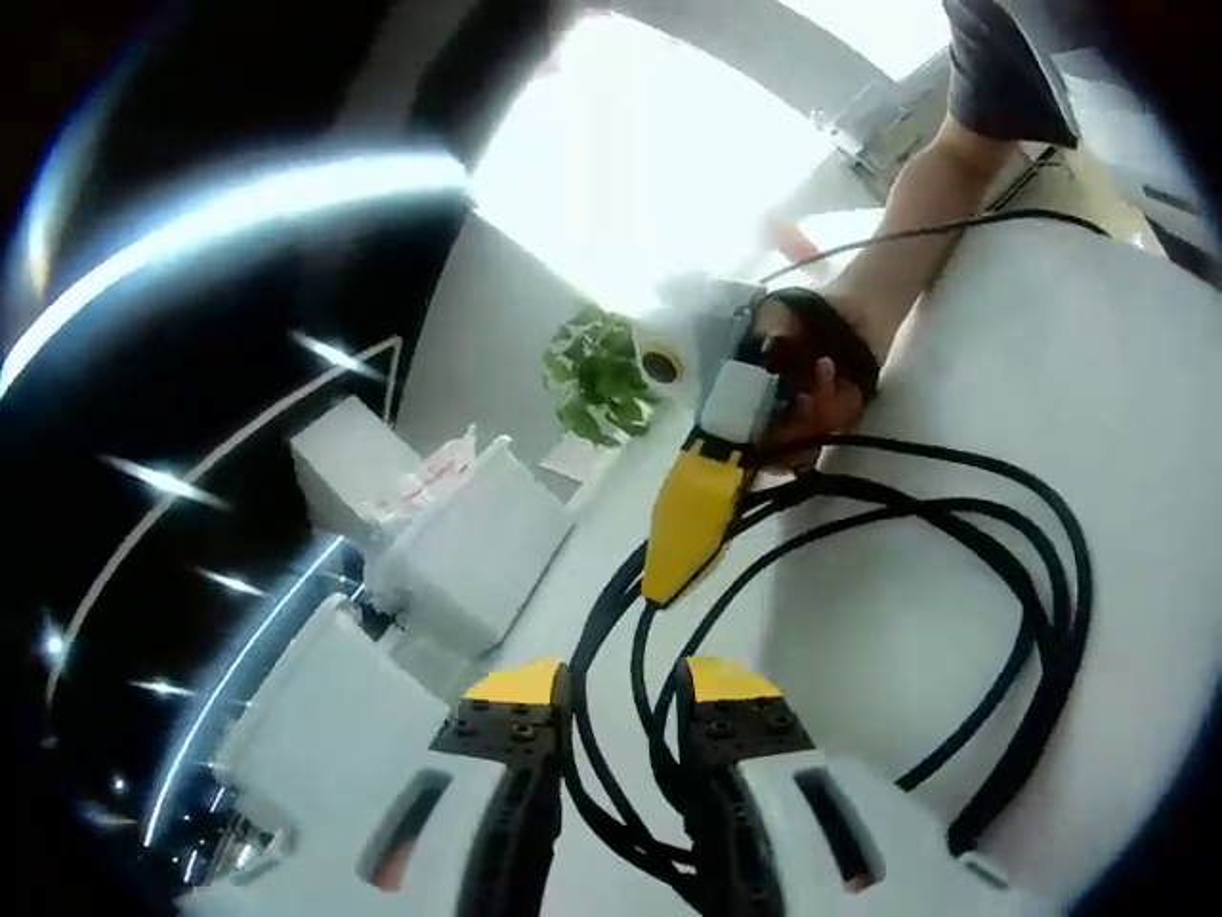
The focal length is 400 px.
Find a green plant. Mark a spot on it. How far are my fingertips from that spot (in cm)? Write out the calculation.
Where the fingertips would meet: pixel (617, 621), depth ≈ 12.4 cm
Green plant: pixel (592, 373), depth ≈ 91.1 cm
Forward = object depth - fingertip depth = 91.1 - 12.4 = 78.7 cm
Right of the fingertips ≈ -7.3 cm
Down from the fingertips ≈ -26.4 cm
Distance = √(forward² + right² + down²) = √(78.7² + (-7.3)² + (-26.4)²) = 83.3 cm
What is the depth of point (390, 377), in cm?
326.5
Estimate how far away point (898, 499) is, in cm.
13.5
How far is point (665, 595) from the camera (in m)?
0.135
